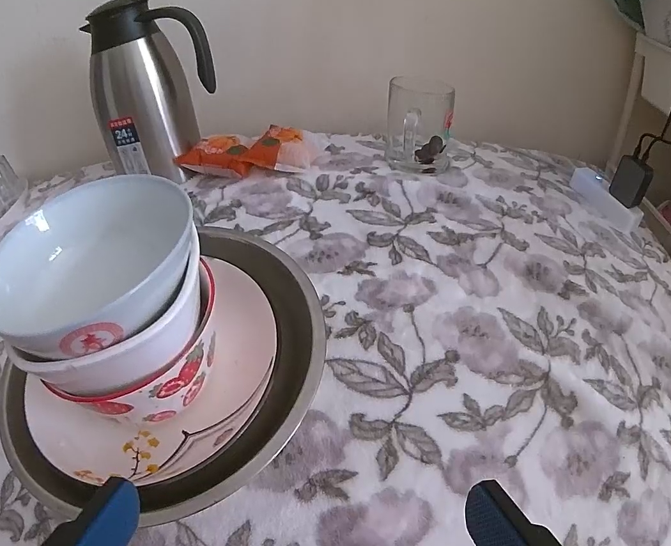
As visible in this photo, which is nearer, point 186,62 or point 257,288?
point 257,288

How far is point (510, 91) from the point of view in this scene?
0.555 metres

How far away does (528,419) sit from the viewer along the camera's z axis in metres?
0.243

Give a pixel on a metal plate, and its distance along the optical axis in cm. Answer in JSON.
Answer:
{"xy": [292, 324], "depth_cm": 23.5}

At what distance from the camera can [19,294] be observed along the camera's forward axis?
148 millimetres

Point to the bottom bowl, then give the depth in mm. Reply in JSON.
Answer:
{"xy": [170, 388], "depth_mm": 173}

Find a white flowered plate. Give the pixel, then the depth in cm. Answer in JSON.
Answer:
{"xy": [241, 324], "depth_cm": 24.1}

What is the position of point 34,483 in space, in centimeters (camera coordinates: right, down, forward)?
(-16.7, 10.7, 14.6)

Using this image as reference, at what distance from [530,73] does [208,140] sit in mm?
507

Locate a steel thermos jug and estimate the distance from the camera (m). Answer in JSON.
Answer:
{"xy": [142, 100], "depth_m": 0.402}

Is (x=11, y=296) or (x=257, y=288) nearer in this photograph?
(x=11, y=296)

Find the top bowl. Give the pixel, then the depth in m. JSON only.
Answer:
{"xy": [87, 254], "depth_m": 0.184}

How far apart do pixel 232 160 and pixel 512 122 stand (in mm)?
456

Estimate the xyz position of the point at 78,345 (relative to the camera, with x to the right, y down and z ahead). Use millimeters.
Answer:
(-98, 23, 125)

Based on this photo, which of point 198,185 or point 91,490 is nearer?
point 91,490

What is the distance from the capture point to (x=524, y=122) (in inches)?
23.10

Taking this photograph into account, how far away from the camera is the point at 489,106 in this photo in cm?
57.6

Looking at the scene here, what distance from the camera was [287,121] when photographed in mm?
600

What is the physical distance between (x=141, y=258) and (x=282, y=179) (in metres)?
0.307

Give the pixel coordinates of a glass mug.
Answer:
(418, 123)

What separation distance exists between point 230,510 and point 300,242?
0.829ft

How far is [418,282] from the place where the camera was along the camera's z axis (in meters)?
0.340

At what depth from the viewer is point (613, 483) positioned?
20.1 cm
